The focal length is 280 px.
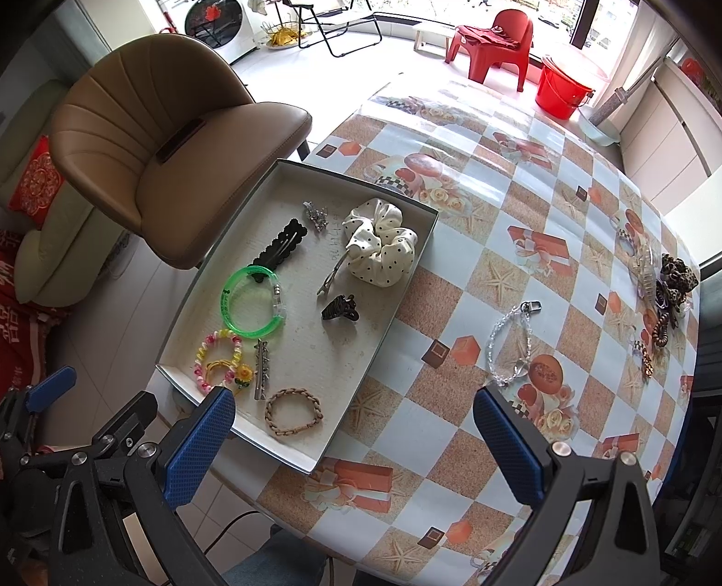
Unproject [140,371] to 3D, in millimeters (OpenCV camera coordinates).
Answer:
(-894, 307, 862)

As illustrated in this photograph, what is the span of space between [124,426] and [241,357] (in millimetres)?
174

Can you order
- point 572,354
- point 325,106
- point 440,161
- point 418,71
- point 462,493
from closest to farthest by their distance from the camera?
1. point 462,493
2. point 572,354
3. point 440,161
4. point 418,71
5. point 325,106

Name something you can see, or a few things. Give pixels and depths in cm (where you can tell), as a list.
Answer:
- tray (356, 358): 27.6 cm
- glossy tablecloth (476, 113): 37.6 cm
- floor (397, 54)

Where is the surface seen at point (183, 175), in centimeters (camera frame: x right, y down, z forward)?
(-42.3, -29.1, 54.2)

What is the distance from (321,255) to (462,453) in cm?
26.1

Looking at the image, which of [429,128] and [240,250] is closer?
[240,250]

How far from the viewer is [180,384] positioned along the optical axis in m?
0.250

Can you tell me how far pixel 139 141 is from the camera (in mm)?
547

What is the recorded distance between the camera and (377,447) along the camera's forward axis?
25.1cm

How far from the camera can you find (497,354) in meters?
0.271

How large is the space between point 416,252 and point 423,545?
0.321 meters

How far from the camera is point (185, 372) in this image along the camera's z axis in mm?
279

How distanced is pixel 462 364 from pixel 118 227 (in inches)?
55.39

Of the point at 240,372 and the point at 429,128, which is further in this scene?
the point at 429,128

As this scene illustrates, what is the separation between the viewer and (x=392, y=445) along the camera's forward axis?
0.823 ft

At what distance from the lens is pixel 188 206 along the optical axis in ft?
1.673

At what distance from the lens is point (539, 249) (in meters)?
0.304
